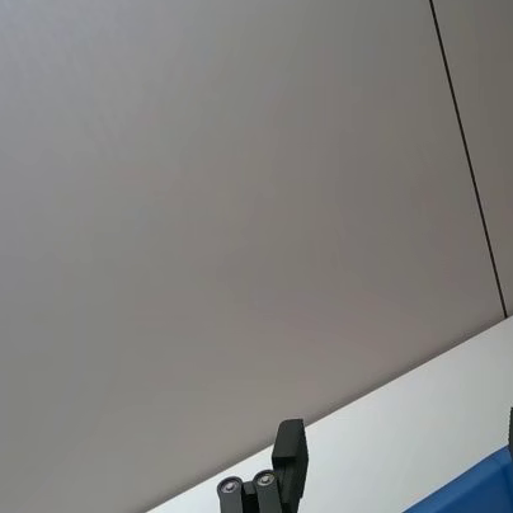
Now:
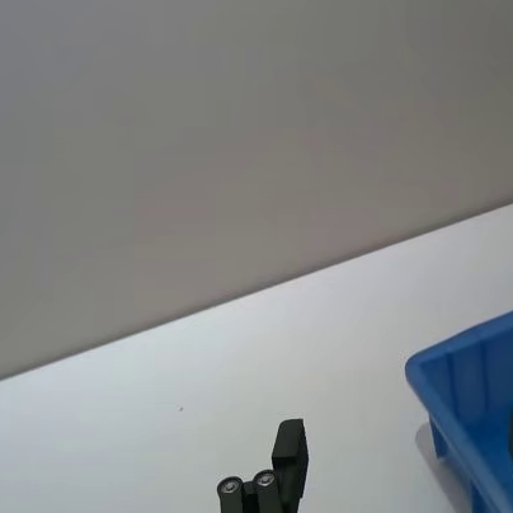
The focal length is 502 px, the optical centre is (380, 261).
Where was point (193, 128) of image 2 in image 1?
[119, 333]
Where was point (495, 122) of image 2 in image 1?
[419, 276]
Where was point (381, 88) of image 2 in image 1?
[303, 265]
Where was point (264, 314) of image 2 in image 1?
[206, 512]
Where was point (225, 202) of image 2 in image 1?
[158, 398]
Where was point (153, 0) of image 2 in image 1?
[73, 225]
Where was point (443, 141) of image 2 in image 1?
[372, 302]
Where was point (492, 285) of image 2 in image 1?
[435, 444]
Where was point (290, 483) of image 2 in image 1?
on the gripper
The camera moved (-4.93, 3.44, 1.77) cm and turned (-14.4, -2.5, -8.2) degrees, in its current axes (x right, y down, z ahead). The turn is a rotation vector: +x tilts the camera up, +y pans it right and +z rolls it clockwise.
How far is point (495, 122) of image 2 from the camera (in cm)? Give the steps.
Match in image 1: (419, 276)
Lens distortion: small
With the camera's turn undone = (419, 276) rotated by (14.4, 2.5, 8.2) degrees = (449, 155)
Shift in x = 449 - 495 = -46 px
Pixels from centre = 449 - 380 = 69 px
Depth = (focal length · move right - pixels from centre · move ahead) / shift = (502 · (-4.93) - 69 · 1.77) / (-46) = (-2474.86 - 122.13) / (-46) = -2596.99 / (-46) = 56.5 cm
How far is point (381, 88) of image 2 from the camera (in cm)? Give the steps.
Match in image 1: (303, 265)
Lens distortion: small
With the camera's turn undone = (303, 265) rotated by (14.4, 2.5, 8.2) degrees = (333, 127)
Shift in x = 333 - 381 = -48 px
Pixels from centre = 333 - 380 = -47 px
Depth = (focal length · move right - pixels from centre · move ahead) / shift = (502 · (-4.93) - (-47) · 1.77) / (-48) = (-2474.86 - (-83.19)) / (-48) = -2391.67 / (-48) = 49.8 cm
